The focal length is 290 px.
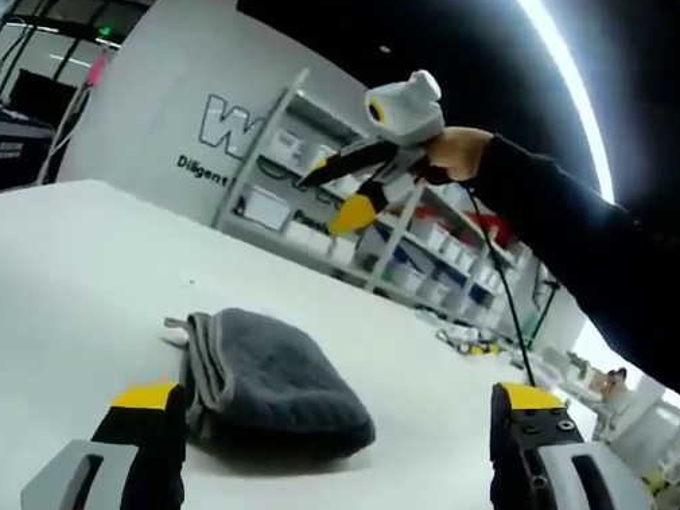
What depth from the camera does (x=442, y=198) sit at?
117.88 inches

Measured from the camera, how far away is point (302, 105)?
221.1cm

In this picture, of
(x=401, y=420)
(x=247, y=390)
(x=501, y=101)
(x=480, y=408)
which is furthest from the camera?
(x=501, y=101)

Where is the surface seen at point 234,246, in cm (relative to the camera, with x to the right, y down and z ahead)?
(-35.6, -2.9, 92.6)

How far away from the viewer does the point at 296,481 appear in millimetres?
181

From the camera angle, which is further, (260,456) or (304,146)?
(304,146)

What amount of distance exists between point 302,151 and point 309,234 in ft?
2.569

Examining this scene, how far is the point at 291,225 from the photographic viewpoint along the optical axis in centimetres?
258.2

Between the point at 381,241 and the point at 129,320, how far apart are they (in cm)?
327.2

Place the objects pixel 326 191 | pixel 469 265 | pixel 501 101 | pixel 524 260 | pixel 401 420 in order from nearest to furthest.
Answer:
pixel 401 420, pixel 501 101, pixel 326 191, pixel 469 265, pixel 524 260

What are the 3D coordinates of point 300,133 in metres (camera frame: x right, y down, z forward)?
(-0.381, -1.199, 2.635)

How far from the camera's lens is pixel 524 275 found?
4624 millimetres

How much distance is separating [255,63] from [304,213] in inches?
65.73

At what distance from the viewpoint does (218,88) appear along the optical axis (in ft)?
7.153

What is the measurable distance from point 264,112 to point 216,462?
2853 mm

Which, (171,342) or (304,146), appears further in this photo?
(304,146)

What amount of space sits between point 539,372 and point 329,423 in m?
1.058

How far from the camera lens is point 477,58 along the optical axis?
1796 millimetres

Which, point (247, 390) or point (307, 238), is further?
point (307, 238)

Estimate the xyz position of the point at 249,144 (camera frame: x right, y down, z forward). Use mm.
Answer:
(-859, -1064, 2508)

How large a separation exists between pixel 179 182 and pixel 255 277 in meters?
2.154

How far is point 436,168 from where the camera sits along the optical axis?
334 millimetres

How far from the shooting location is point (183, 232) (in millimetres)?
749
